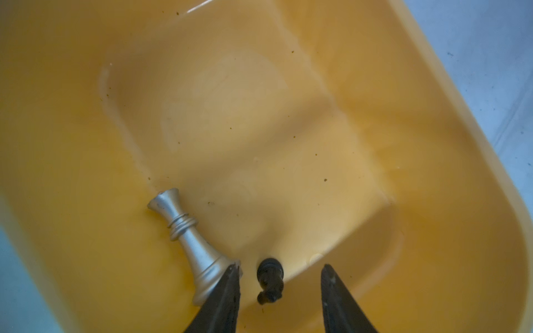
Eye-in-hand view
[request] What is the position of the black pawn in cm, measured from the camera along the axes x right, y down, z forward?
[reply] -0.2, 6.3, 11.0
